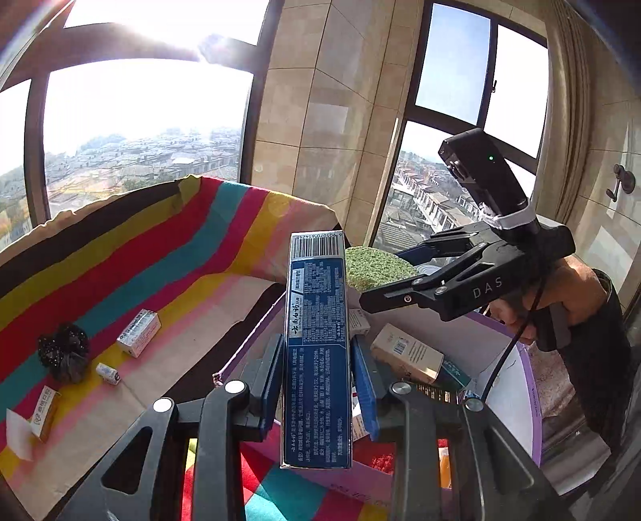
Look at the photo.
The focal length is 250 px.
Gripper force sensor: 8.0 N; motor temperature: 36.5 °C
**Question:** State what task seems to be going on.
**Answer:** Small boxes seem to be being moved into or out of an open container using hand-held grippers.

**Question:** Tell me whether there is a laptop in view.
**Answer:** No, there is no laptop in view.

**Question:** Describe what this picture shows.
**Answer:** A gripper holds a long blue box above a striped cloth and an open container of small boxes, while a person's hand holds another black gripper near windows overlooking a city.

**Question:** depth of the white printed carton near x=139, y=333
Measure in centimetres. Just the number.
**Answer:** 25.9

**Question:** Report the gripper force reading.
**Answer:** 8.0 N

